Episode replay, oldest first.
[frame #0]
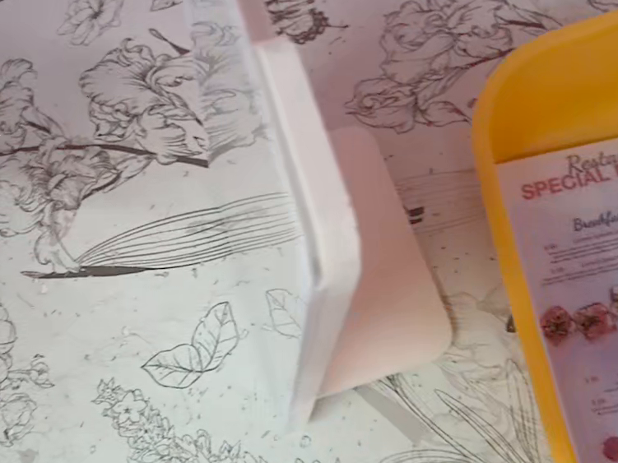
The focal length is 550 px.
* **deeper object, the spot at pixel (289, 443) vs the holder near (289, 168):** the spot at pixel (289, 443)
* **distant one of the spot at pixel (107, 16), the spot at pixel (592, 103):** the spot at pixel (107, 16)
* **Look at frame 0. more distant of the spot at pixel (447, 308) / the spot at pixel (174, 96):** the spot at pixel (174, 96)
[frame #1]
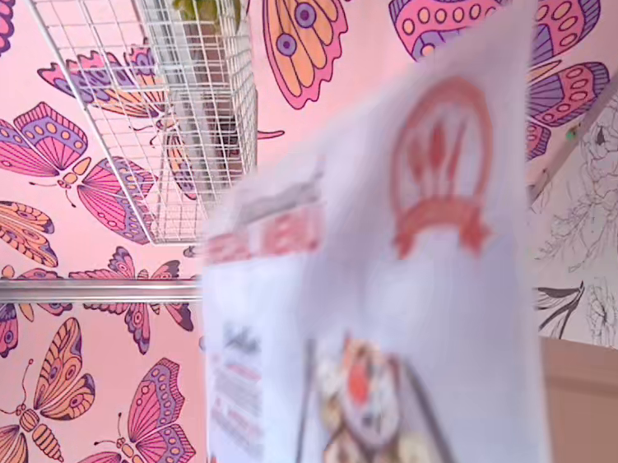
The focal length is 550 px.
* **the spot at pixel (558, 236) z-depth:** 62.5 centimetres
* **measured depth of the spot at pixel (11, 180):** 71.8 centimetres
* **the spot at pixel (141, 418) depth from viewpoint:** 91.2 centimetres
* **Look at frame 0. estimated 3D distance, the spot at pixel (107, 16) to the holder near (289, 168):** 39.2 centimetres
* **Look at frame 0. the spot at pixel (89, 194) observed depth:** 39.6 centimetres
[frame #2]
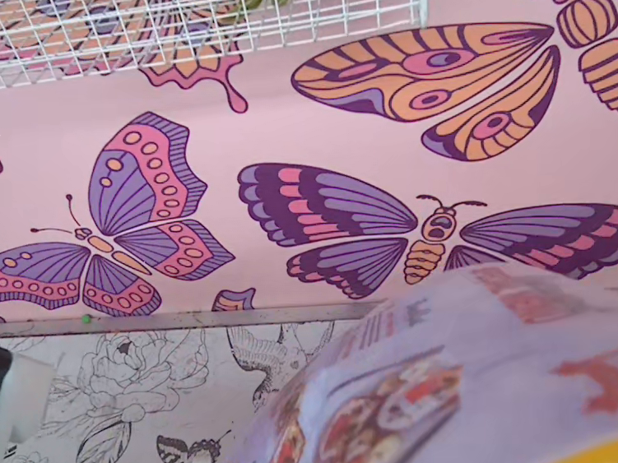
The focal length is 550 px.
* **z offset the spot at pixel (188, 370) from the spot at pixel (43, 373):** 32.3 centimetres
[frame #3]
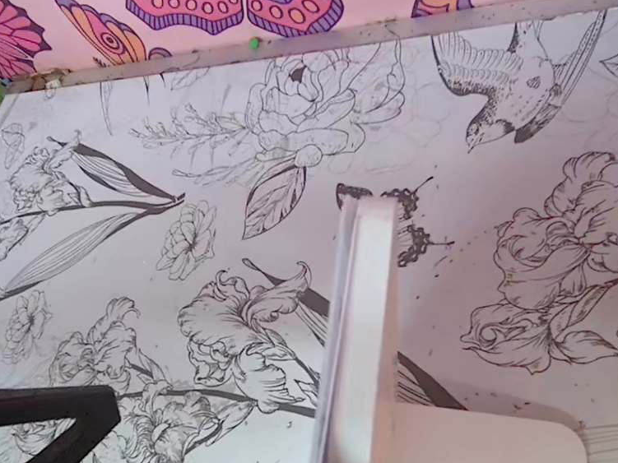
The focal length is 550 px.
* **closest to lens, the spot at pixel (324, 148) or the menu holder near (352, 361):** the menu holder near (352, 361)
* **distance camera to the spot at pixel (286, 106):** 46.5 centimetres
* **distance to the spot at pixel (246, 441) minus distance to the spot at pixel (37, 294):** -15.1 centimetres
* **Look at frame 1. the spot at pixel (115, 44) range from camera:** 53.4 centimetres
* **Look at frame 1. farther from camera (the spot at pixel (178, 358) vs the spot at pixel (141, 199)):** the spot at pixel (178, 358)
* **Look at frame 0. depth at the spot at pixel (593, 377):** 28.5 centimetres
